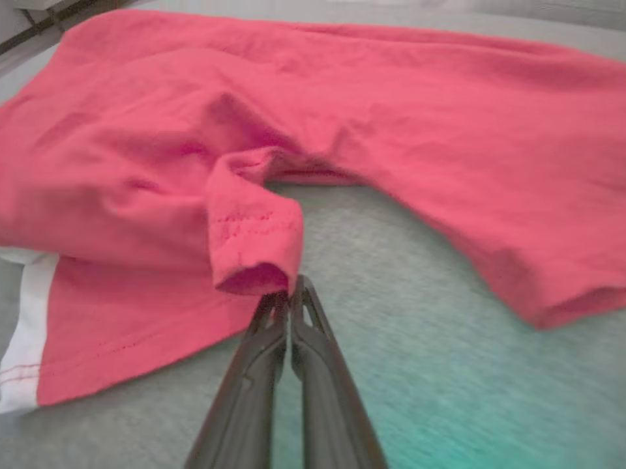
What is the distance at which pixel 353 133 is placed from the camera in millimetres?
152

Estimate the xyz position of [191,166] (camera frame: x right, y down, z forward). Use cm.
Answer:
(-5.2, -2.9, 13.6)

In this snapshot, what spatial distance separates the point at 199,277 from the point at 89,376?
55 mm

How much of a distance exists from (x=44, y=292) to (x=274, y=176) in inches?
4.56

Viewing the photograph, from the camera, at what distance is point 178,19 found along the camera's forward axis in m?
0.20

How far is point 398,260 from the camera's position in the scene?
0.411ft

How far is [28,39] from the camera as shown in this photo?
60.91 inches

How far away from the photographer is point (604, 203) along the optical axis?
127mm

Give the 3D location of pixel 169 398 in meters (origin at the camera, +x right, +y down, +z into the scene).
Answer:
(-0.052, 0.059, 0.108)

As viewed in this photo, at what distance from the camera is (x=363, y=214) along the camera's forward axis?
0.14 m

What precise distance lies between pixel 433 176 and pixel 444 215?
0.02 m

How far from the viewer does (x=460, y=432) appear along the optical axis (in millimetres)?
91

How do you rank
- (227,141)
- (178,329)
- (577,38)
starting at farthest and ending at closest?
(577,38)
(227,141)
(178,329)

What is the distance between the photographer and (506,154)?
14.1cm

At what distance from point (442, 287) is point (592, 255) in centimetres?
4.9

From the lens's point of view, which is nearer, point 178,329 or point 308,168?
point 178,329

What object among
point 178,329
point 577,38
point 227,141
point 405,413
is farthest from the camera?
point 577,38

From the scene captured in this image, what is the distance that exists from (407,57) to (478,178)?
92 millimetres

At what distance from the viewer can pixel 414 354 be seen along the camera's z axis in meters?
0.10

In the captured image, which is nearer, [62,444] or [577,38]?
[62,444]

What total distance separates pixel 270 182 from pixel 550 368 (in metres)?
0.13

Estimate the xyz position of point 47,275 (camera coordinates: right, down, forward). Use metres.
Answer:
(-0.119, 0.018, 0.133)

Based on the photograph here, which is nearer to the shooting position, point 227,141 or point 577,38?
point 227,141
